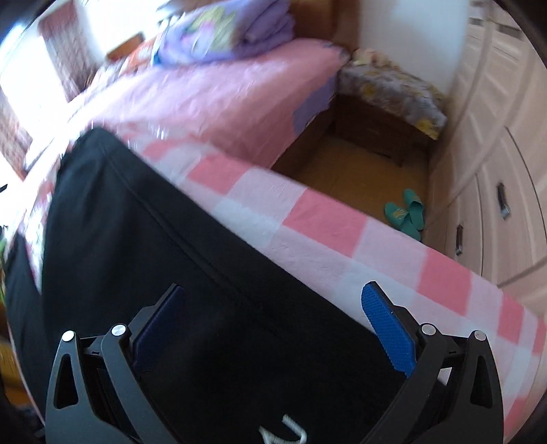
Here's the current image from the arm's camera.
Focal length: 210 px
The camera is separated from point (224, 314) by 11 centimetres.
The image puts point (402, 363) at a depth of 6 centimetres.
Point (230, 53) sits 61 centimetres from the camera.
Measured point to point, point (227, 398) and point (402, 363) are 9 centimetres apart.
